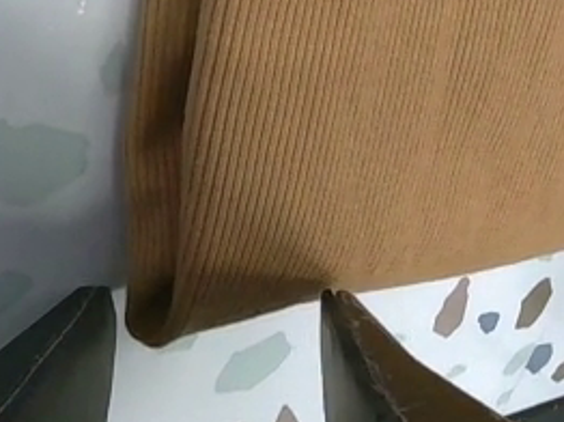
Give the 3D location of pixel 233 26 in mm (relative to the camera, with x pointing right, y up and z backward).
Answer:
(-7, 26, -116)

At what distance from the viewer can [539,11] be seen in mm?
151

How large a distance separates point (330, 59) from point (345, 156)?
1.9 cm

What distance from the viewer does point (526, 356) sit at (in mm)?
273

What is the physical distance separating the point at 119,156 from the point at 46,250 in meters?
0.020

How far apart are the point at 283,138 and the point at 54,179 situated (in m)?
0.037

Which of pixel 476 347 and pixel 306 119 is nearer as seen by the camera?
pixel 306 119

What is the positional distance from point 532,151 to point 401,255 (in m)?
0.036

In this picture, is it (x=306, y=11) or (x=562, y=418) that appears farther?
(x=562, y=418)

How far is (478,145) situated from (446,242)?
23 mm

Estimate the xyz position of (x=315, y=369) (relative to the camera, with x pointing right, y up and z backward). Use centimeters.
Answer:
(0.8, -3.8, -20.5)

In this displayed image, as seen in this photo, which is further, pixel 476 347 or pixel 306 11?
pixel 476 347

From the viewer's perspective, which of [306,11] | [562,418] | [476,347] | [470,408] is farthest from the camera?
[562,418]

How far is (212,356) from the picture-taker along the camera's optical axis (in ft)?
0.588

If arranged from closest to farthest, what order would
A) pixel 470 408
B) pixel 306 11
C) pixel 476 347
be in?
pixel 470 408, pixel 306 11, pixel 476 347

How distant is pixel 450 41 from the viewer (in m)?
0.143

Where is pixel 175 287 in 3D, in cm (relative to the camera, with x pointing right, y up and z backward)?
(-1.7, -1.2, -13.7)

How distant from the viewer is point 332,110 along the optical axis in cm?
13.3

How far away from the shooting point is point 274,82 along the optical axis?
0.123 m

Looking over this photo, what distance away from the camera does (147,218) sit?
13.7 centimetres

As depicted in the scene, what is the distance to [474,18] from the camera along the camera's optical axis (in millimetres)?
143

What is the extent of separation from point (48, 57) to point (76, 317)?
0.038m

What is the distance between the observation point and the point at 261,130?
0.126 metres
